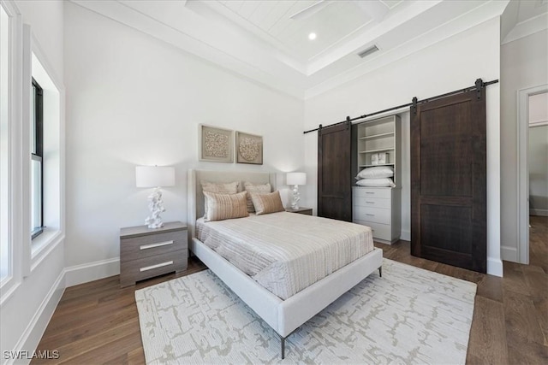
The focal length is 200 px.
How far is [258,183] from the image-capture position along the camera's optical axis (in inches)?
146

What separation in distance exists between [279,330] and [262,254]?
50cm

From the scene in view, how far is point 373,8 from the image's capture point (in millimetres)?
2449

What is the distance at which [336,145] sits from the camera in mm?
4117

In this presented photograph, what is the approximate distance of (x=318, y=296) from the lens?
60.8 inches

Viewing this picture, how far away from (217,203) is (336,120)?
2.91 meters

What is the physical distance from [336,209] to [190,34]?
3745 millimetres

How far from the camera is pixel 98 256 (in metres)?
2.33

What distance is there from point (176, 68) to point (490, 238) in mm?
4615

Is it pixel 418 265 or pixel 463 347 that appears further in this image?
pixel 418 265

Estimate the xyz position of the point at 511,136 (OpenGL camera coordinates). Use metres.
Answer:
(3.18, 0.62, -2.74)

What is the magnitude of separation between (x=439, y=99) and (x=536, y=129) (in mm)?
5393

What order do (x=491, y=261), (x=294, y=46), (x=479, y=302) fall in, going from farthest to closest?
(x=294, y=46) > (x=491, y=261) > (x=479, y=302)

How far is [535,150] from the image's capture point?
18.5ft

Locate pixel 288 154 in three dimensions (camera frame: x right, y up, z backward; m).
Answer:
(0.31, 0.62, -4.46)

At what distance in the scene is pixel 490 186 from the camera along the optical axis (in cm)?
245

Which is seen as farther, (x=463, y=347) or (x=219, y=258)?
(x=219, y=258)

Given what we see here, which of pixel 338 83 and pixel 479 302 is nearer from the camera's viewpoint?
pixel 479 302

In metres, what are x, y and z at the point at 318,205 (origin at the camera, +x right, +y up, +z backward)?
(0.98, -0.51, -4.48)

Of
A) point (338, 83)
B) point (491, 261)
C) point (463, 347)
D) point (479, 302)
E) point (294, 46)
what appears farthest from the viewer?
point (338, 83)

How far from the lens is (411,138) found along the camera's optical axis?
3021mm

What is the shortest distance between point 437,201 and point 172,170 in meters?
3.46

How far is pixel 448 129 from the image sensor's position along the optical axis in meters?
2.68
